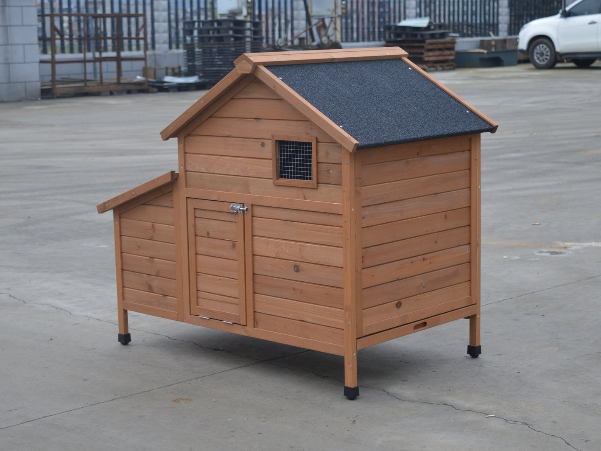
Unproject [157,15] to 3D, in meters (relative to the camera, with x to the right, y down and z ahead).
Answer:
(-4.85, -7.14, 31.45)

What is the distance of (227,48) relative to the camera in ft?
91.4

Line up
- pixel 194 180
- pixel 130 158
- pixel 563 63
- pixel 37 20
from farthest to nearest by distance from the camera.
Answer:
1. pixel 563 63
2. pixel 37 20
3. pixel 130 158
4. pixel 194 180

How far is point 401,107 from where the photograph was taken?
17.2 feet

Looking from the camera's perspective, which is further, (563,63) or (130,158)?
(563,63)

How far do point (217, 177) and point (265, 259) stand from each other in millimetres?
592

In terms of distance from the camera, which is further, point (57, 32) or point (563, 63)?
point (563, 63)

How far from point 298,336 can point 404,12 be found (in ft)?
117

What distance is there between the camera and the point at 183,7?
32.6 m

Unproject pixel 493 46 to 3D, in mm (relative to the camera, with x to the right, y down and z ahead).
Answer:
(7250, -6724, 34613)

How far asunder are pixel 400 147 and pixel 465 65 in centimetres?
2976

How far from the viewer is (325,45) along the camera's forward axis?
3085 centimetres

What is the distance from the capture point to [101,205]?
20.2 ft

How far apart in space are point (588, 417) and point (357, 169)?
1.72 m

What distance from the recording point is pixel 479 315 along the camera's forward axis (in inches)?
226

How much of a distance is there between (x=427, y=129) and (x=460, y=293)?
108 centimetres

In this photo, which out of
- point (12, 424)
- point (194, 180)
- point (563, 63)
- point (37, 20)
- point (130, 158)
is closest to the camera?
point (12, 424)

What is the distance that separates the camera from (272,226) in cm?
524

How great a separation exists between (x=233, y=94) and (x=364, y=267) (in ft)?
4.21

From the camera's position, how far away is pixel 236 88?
17.4 ft

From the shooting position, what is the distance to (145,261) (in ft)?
19.6

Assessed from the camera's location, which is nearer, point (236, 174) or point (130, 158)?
point (236, 174)

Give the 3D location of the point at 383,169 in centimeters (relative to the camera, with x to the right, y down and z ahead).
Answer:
(45, -31, 504)
